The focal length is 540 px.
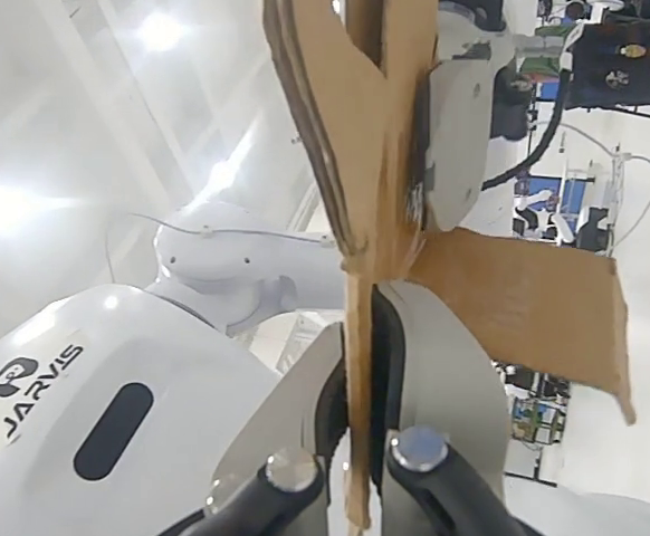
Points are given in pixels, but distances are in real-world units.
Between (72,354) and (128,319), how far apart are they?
0.166 feet

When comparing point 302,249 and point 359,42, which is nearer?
point 359,42

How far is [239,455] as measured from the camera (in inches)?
3.59

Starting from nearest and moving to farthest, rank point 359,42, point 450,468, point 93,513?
point 450,468
point 359,42
point 93,513

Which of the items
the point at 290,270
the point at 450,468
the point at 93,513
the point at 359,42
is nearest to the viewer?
the point at 450,468

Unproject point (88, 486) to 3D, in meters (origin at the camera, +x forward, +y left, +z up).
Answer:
(0.320, 0.144, -0.134)

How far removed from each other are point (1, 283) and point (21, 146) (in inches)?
46.29

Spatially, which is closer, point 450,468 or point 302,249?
point 450,468

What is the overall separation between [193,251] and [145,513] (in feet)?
0.865

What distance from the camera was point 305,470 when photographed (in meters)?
0.082

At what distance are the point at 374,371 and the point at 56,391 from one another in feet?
0.983

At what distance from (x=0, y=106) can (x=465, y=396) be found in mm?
5408

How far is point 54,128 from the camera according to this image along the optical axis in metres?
4.871

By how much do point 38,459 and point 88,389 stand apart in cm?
5.3

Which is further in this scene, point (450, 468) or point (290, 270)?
point (290, 270)

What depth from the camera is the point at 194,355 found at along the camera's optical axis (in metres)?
0.398

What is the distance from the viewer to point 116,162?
5.364 meters

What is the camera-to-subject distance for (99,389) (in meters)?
0.354

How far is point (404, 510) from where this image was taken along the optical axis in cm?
8.1

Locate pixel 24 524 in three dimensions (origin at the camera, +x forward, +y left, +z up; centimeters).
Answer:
(30.0, 17.5, -15.0)

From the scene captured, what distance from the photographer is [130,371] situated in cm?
36.9

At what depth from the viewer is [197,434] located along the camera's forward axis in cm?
36.1

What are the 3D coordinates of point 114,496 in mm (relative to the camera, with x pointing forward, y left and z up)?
(322, 129, -142)
